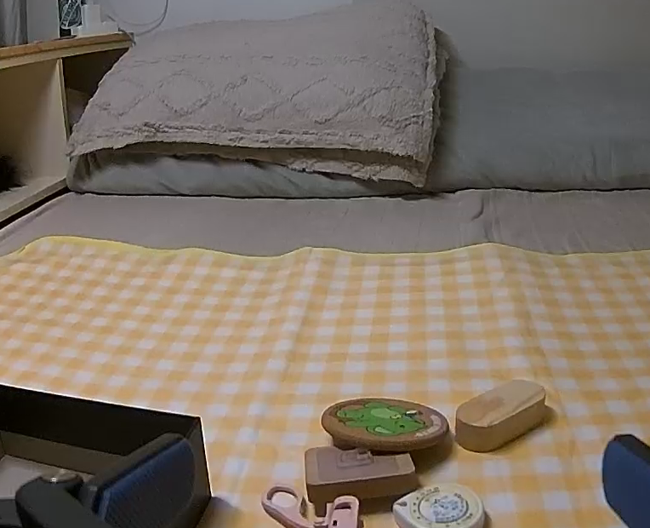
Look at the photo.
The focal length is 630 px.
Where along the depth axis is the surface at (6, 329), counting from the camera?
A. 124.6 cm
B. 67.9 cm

B. 67.9 cm

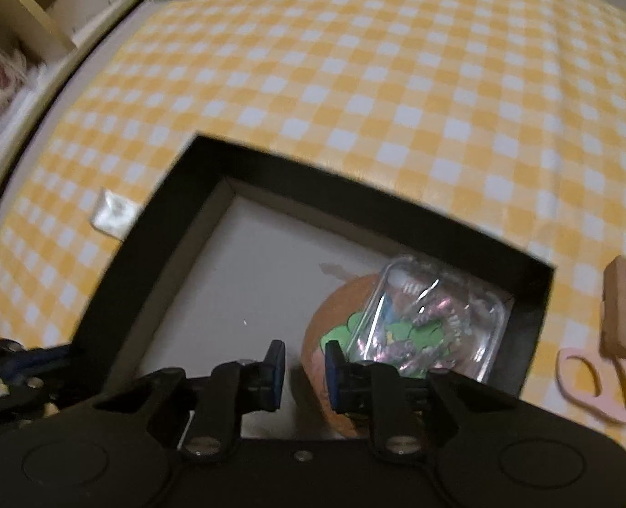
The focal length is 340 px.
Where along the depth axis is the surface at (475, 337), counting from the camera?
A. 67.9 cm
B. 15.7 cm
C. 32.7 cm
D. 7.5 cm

B. 15.7 cm

